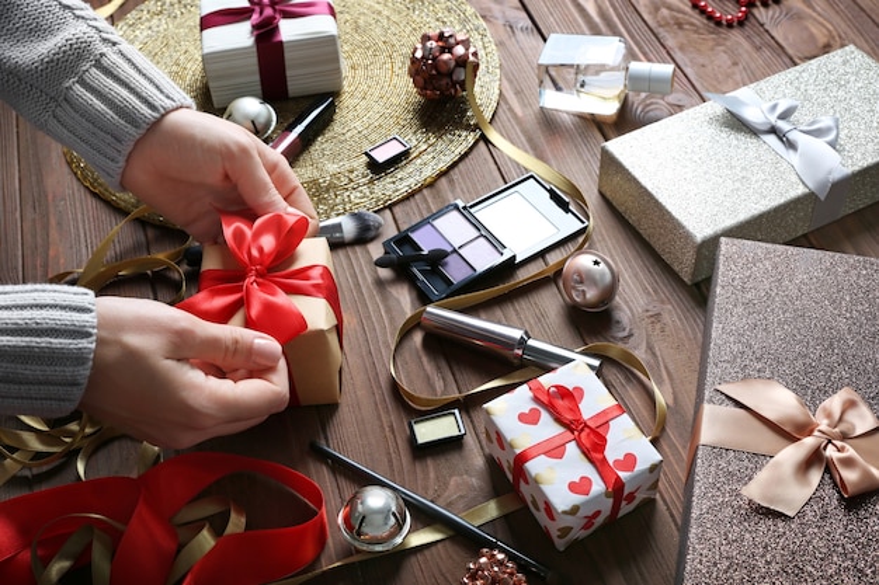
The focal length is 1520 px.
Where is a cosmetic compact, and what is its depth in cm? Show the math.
Position in the image: (485, 236)
Edges: (398, 267), (572, 205)
Apparent span = sqrt((572 - 398)^2 + (267 - 205)^2) = 185 px
Real span: about 11.5 cm
Depth = focal length * real span / apparent span = 1520 * 11.5 / 185 = 94.5 cm
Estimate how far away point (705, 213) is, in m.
0.905
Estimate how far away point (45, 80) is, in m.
0.853
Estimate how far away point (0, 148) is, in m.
1.042
